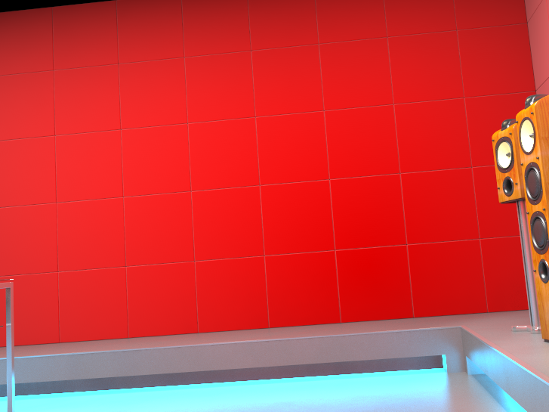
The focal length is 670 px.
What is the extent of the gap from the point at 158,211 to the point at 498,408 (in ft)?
9.40

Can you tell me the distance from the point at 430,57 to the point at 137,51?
2155 millimetres

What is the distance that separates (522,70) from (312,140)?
1572 millimetres

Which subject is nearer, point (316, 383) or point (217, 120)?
point (316, 383)

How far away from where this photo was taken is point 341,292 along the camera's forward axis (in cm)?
465

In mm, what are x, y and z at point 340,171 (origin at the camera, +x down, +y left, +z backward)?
(-241, -466, -4721)

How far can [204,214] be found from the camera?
4.83 meters

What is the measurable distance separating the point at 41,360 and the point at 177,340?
801mm

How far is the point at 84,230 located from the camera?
4.94 m

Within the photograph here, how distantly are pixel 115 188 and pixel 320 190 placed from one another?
1495 millimetres

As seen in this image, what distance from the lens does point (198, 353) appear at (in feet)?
12.9

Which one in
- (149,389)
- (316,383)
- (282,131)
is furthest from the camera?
(282,131)

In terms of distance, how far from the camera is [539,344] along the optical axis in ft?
9.00

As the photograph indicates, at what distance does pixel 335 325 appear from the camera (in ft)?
14.7

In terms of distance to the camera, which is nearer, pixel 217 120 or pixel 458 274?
pixel 458 274

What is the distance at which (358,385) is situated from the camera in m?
3.58

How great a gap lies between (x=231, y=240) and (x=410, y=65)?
1.79m

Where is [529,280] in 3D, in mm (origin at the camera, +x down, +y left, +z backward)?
(366, -1248, -3228)

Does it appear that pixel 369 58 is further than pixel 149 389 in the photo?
Yes

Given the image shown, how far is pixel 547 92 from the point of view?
4.30m

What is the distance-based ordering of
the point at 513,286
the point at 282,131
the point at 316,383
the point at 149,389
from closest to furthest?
the point at 316,383 < the point at 149,389 < the point at 513,286 < the point at 282,131

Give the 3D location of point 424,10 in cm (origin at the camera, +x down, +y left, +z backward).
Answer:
(-141, -108, -474)

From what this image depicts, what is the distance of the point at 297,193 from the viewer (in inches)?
187
